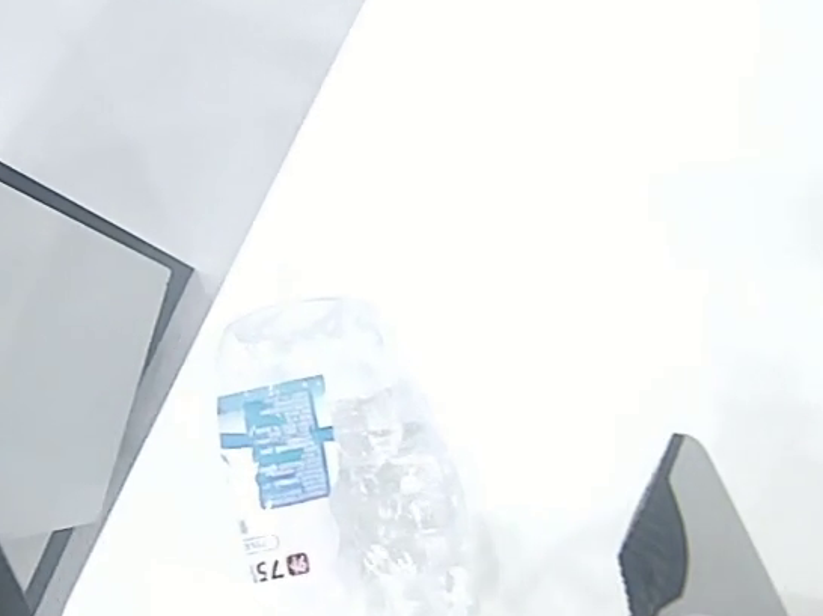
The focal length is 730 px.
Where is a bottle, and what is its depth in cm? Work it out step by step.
Pixel: (356, 538)
Edge pixels: (246, 560), (467, 515)
Size in the image = √((467 - 246)² + (560 - 515)²) = 226 px
True size ≈ 8.9 cm
Depth = focal length × true size / size in the image = 730 × 8.9 / 226 = 28.7 cm
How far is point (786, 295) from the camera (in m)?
0.274
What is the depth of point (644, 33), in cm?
29.1
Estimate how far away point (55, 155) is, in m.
1.076
